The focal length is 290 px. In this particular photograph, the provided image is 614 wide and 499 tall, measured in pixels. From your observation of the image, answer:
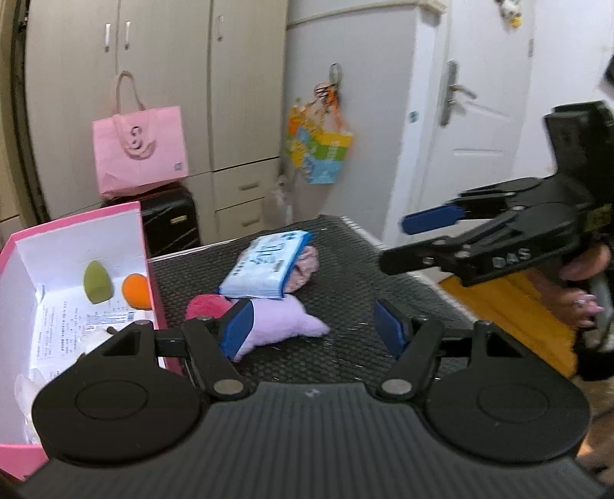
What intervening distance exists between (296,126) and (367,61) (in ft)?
1.162

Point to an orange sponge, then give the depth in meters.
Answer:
(136, 290), 0.289 meters

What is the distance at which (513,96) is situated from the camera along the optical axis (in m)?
0.981

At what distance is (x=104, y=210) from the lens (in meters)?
0.288

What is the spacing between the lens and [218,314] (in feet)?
0.897

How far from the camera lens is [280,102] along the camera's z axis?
1175mm

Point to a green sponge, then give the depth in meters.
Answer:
(98,282), 0.289 meters

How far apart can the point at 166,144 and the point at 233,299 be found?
73.9 cm

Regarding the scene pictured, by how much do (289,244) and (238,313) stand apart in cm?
23.3

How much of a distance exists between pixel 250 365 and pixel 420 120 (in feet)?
2.584

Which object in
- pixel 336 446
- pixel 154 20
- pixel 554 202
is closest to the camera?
pixel 336 446

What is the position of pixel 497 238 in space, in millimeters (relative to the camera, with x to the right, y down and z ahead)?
(102, 1, 133)

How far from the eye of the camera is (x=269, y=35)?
38.01 inches

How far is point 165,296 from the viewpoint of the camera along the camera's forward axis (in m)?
0.336

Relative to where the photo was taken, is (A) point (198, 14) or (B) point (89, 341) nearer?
(B) point (89, 341)

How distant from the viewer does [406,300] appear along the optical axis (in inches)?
14.45

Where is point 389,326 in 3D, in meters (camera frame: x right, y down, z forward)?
(0.033, 0.037, 0.113)

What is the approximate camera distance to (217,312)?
274 mm

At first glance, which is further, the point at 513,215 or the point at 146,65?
the point at 146,65
